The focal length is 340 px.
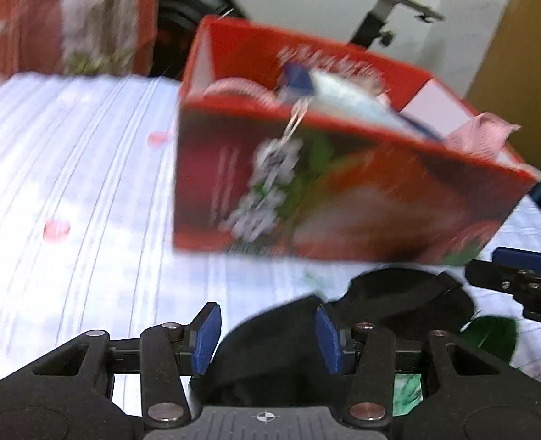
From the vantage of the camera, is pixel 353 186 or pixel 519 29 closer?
pixel 353 186

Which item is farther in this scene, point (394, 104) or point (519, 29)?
point (519, 29)

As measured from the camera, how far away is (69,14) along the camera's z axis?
0.509m

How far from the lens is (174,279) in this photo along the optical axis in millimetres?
242

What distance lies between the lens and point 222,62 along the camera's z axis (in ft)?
1.200

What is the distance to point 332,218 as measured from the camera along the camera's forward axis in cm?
24.8

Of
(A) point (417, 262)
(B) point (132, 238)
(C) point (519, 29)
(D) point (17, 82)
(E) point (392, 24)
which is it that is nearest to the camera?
(B) point (132, 238)

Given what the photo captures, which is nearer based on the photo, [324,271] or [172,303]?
[172,303]

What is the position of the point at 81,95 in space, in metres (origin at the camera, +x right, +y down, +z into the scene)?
(-0.265, -0.177, 0.409)

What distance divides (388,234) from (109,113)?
35.4 cm

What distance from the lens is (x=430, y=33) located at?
3.418ft

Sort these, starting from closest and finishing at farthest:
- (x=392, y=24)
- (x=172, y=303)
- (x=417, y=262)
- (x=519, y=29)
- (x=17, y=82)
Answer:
(x=172, y=303) < (x=417, y=262) < (x=17, y=82) < (x=519, y=29) < (x=392, y=24)

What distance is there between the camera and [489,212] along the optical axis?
0.265 metres

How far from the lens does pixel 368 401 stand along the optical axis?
0.061 m

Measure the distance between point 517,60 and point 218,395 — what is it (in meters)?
0.834

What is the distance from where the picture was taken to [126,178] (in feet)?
1.005

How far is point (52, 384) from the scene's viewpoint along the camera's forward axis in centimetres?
5.9

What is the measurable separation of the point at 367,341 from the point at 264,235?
170 millimetres

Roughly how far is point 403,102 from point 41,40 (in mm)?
631

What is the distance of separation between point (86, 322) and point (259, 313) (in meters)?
0.121

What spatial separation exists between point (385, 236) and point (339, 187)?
73 mm

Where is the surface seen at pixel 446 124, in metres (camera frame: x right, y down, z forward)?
(0.209, -0.115, 0.360)

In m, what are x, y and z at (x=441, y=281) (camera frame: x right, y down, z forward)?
(0.156, 0.055, 0.282)
